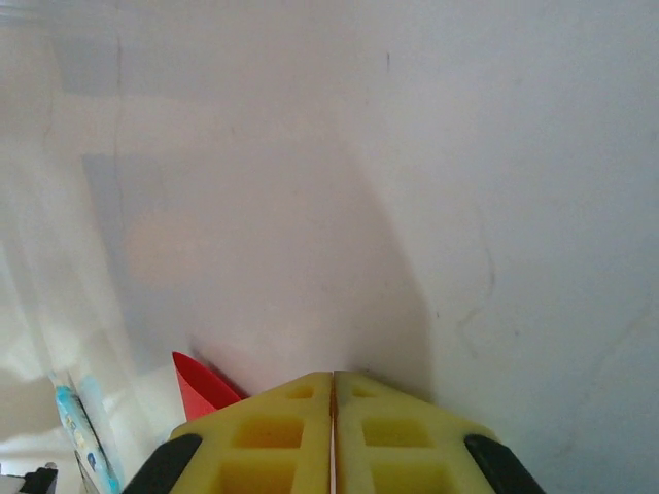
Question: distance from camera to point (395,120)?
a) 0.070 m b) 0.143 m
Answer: a) 0.070 m

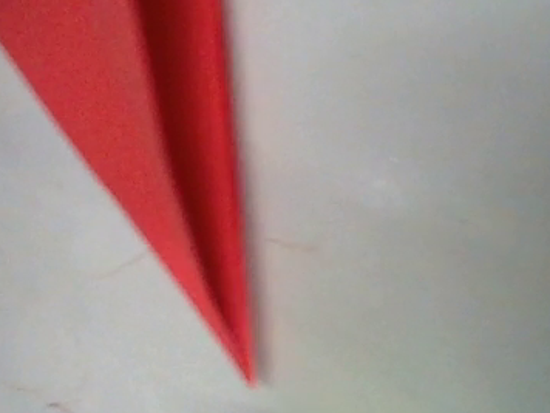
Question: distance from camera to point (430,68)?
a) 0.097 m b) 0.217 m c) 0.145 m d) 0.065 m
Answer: d) 0.065 m

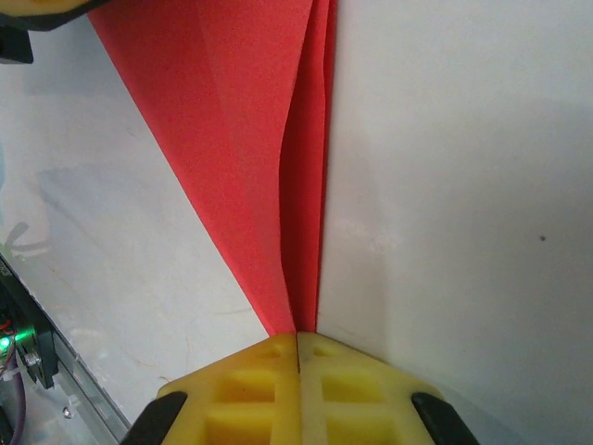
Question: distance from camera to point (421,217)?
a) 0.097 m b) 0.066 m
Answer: b) 0.066 m

